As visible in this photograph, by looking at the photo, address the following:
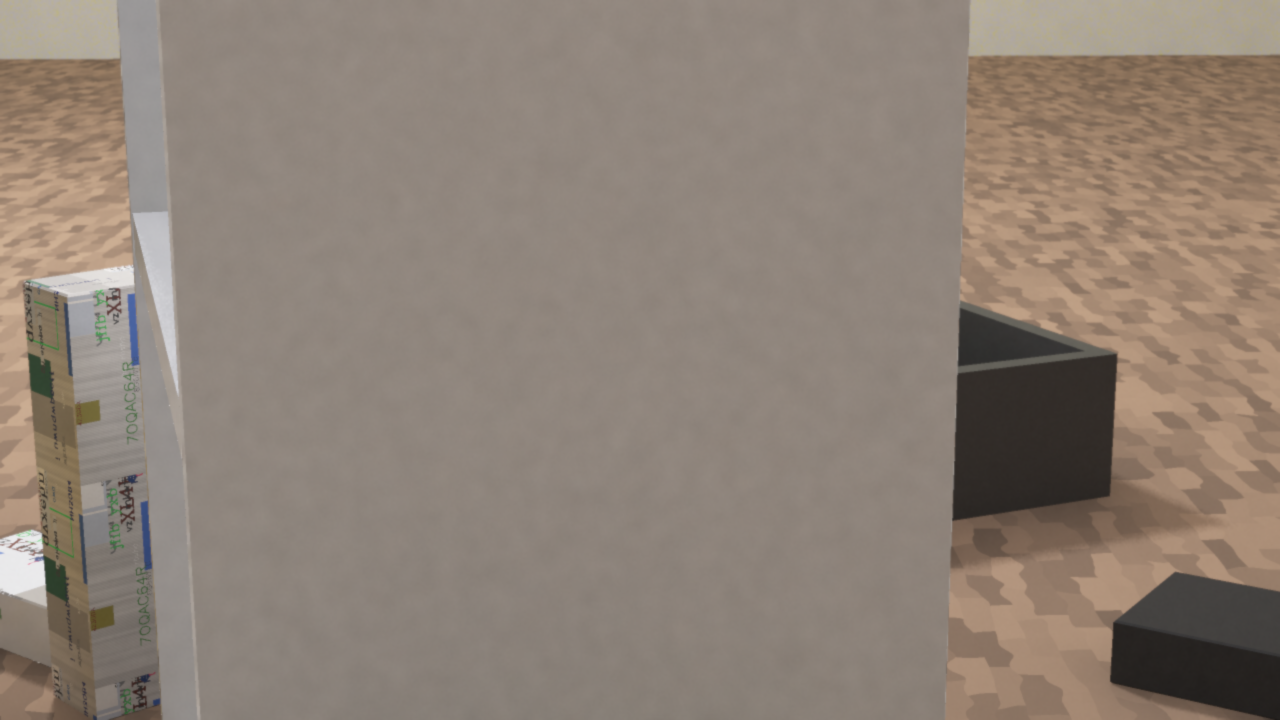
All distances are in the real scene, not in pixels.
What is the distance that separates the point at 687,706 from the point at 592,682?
0.079 ft

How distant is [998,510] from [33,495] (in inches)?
19.35

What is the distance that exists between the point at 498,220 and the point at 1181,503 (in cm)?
68.0

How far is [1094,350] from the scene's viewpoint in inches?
40.66

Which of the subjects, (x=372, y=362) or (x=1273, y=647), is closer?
(x=372, y=362)

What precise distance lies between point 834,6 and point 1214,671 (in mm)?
430

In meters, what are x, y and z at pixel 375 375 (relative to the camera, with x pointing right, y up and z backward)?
(-0.056, -0.003, -0.432)

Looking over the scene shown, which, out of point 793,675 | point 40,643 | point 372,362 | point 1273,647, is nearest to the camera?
point 372,362

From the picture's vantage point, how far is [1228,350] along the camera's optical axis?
135.4 cm

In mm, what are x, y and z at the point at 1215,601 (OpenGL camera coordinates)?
(231, -97, -820)

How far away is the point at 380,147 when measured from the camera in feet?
1.38

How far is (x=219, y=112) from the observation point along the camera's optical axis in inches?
16.18

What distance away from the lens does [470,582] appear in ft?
1.47

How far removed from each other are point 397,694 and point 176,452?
283 mm

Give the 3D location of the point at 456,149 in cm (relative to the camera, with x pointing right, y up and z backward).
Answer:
(-3.8, 4.4, -42.6)

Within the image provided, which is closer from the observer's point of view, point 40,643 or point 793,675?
point 793,675

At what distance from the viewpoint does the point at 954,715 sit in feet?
2.55

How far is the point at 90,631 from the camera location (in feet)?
2.50

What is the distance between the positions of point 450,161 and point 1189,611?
482 mm

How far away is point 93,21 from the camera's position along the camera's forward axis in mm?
3387

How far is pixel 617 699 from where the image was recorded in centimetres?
46.5

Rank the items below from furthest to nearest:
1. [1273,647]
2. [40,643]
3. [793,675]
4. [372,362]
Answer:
1. [40,643]
2. [1273,647]
3. [793,675]
4. [372,362]
